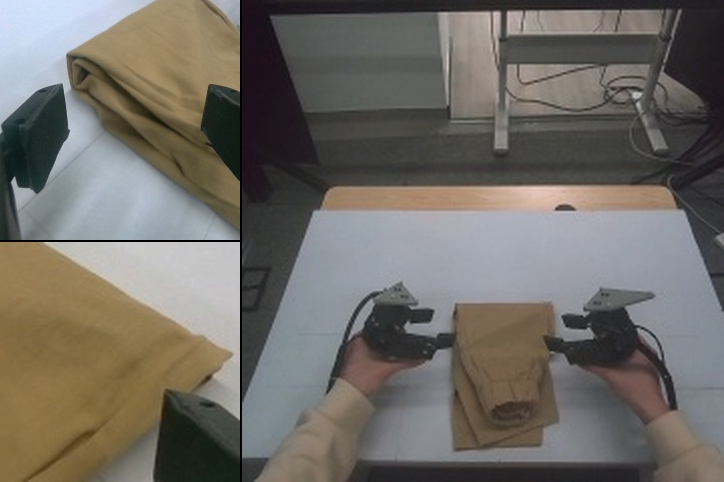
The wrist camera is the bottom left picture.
Determine the distance from the spot at [152, 313] to the spot at [65, 445]. Measure in cm. Round it. 7 cm
Determine the distance from the spot at [50, 373] to the spot at [193, 325]. Measure in cm. Round it. 7 cm
Determine the distance from the spot at [156, 358] to the spot at [212, 367]. Measure in cm. Round it. 2 cm
i need the depth for the spot at [98, 402]
Measure in cm. Round it. 16 cm
distance camera the spot at [193, 325]
Measure in cm. Round it. 20 cm
Range to the spot at [65, 445]? Measure in cm. Round it. 15 cm
I'm checking: the spot at [212, 367] further than 9.4 cm from the camera? Yep
camera to the spot at [50, 373] distance pls
Measure in cm. Round it. 17 cm
